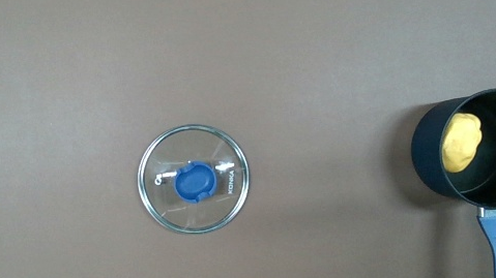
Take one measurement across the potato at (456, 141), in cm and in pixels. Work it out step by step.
True size ≈ 5.7 cm
Opposite edges: (443, 137), (477, 149)
Size in pixels = √((477 - 443)² + (149 - 137)²) = 36 px
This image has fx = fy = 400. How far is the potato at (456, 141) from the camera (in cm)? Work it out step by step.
Distance = focal length · true size / size in pixels = 400 · 5.7 / 36 = 63.3 cm
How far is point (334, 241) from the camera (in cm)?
64.5
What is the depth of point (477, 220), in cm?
58.3
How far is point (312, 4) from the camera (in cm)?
63.0
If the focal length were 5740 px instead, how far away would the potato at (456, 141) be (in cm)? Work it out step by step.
Distance = focal length · true size / size in pixels = 5740 · 5.7 / 36 = 908.8 cm
